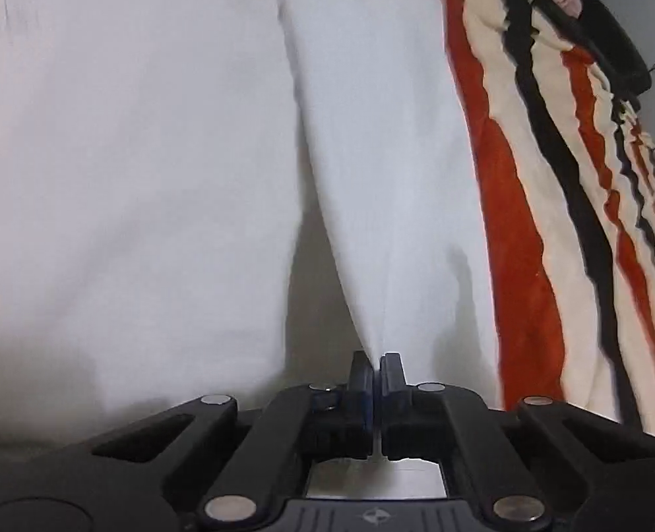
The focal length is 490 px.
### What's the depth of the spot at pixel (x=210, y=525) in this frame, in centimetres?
6.1 centimetres

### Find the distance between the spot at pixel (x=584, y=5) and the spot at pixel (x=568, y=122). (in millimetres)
1572 millimetres

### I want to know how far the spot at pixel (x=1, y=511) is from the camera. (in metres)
0.053 metres

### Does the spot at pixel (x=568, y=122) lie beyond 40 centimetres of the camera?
yes

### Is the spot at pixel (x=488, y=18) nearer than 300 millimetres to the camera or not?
no

